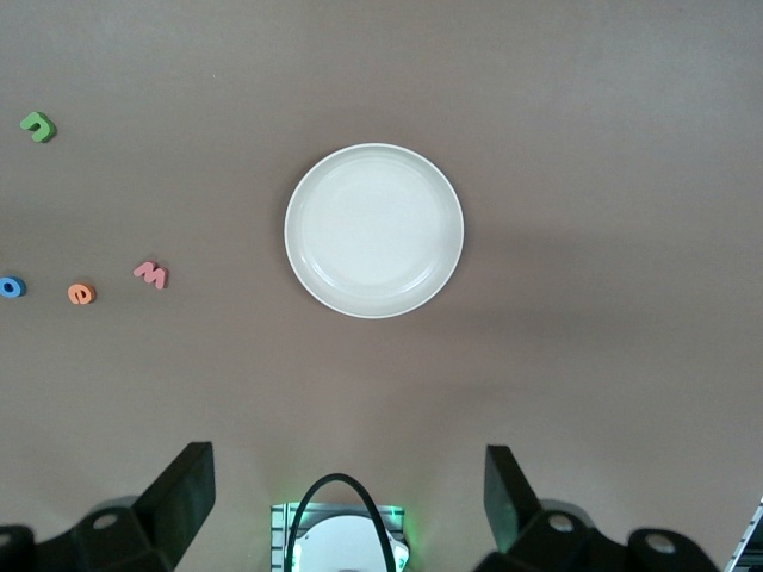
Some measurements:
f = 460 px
What is the forward (approach-axis) distance from the jaw tips to the plate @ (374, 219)? Counting only the direction the gripper points, the plate is ahead of the jaw tips by 37.3 cm.
Gripper-to-plate alignment offset, please. Lining the jaws up with the plate requires a translation of 0.4 cm right and 9.4 cm up.
